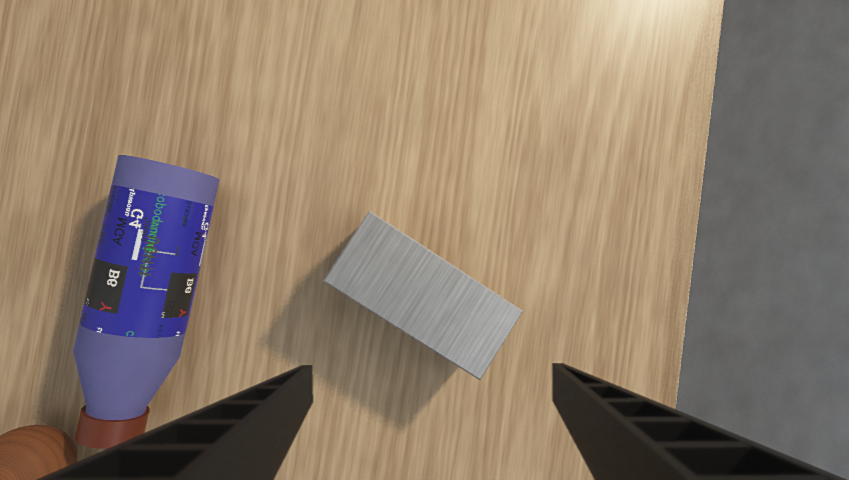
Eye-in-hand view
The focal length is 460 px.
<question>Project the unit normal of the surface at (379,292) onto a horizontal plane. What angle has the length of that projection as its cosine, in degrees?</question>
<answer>about 90 degrees</answer>
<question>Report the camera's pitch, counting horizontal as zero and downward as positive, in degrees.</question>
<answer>about 84 degrees</answer>
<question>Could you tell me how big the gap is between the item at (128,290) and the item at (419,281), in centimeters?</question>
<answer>about 7 cm</answer>
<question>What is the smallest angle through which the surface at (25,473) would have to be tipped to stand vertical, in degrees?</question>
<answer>about 53 degrees</answer>
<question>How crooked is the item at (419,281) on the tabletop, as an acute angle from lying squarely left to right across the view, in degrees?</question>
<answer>about 33 degrees</answer>
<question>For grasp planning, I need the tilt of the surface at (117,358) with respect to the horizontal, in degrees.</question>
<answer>about 13 degrees</answer>
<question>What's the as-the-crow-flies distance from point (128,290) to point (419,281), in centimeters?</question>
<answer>about 14 cm</answer>
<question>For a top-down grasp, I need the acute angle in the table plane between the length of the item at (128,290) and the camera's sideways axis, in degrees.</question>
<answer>about 78 degrees</answer>
